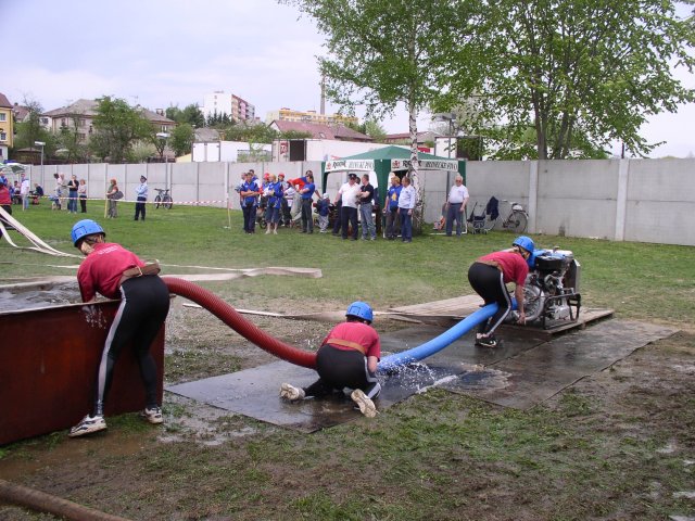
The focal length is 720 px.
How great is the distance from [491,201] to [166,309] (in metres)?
19.7

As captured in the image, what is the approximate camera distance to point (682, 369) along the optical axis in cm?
752

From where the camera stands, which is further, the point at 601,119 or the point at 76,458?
the point at 601,119

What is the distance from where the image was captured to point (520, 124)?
2447 cm

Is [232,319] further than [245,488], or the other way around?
[232,319]

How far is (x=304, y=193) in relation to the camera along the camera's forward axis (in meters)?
22.1

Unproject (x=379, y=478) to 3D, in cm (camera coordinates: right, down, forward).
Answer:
(21, 140, 461)

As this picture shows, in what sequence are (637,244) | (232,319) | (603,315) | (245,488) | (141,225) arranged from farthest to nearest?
(141,225) > (637,244) > (603,315) > (232,319) > (245,488)

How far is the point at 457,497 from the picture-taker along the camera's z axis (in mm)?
4336

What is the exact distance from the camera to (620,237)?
2155 centimetres

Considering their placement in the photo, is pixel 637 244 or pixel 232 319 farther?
pixel 637 244

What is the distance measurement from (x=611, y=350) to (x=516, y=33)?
16363mm

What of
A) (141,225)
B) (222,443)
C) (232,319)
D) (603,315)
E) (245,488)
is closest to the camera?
(245,488)

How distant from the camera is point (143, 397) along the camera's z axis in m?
5.77

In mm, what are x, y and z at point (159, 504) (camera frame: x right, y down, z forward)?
(-1089, 1410, 4137)

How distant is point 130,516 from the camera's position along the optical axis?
3979 millimetres

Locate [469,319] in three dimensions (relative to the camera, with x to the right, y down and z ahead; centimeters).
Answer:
(142, 69, 830)

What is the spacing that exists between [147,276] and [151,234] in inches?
636

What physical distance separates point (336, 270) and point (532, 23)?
12.6 m

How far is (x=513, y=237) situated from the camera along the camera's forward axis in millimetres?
22469

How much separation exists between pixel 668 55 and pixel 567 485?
20.1 m

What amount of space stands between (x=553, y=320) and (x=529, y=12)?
15485 mm

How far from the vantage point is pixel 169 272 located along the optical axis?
516 inches
